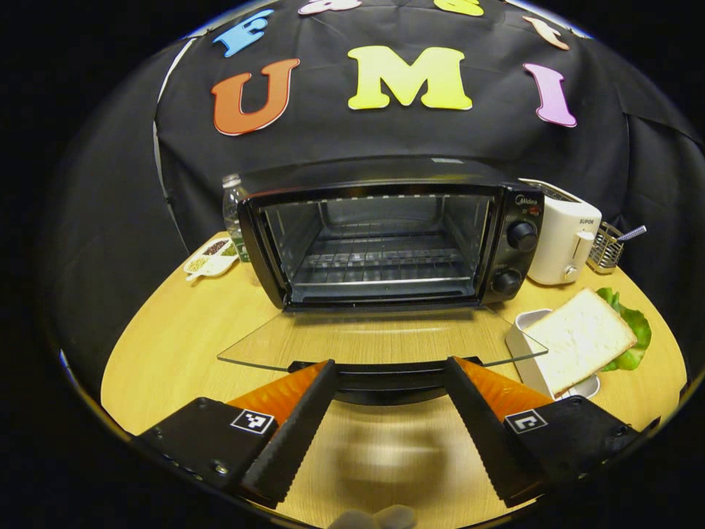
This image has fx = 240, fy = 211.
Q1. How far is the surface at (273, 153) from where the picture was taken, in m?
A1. The camera is separated from the surface at (273, 153) by 0.585m.

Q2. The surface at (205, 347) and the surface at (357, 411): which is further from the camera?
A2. Depth comparison of the surface at (205, 347) and the surface at (357, 411): the farther is the surface at (205, 347).

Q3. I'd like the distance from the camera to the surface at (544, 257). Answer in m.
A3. The surface at (544, 257) is at a depth of 0.268m.

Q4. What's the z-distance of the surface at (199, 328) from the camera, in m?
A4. Looking through the camera, the surface at (199, 328) is about 0.326m away.

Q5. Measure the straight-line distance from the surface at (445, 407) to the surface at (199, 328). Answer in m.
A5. The straight-line distance between the surface at (445, 407) and the surface at (199, 328) is 0.388m.

